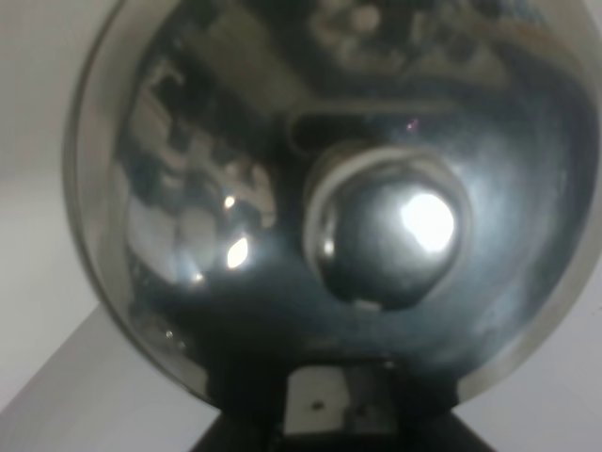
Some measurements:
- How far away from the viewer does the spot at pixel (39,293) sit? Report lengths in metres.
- 0.34 metres
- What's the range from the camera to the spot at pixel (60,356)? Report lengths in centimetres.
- 40 centimetres
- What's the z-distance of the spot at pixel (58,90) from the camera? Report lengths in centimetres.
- 23 centimetres
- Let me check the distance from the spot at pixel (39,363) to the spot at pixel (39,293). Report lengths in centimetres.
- 9 centimetres
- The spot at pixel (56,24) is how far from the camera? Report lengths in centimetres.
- 21 centimetres
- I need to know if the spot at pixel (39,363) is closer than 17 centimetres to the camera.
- no
